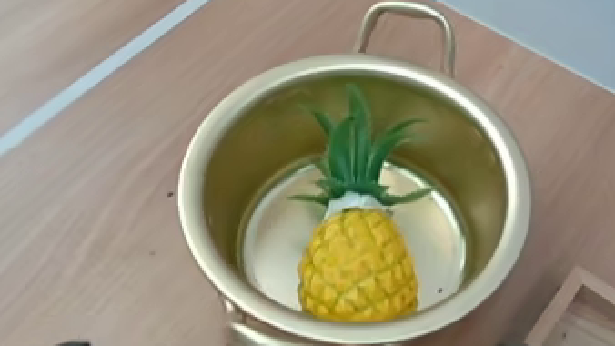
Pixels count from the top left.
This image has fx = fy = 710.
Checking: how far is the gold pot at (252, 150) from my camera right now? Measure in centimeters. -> 37.8 cm from the camera.
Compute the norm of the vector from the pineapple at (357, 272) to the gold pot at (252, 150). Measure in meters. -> Estimated: 0.100 m.
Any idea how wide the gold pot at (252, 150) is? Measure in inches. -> Approximately 6.3 in.
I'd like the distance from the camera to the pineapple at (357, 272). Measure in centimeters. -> Looks like 32.0 cm.
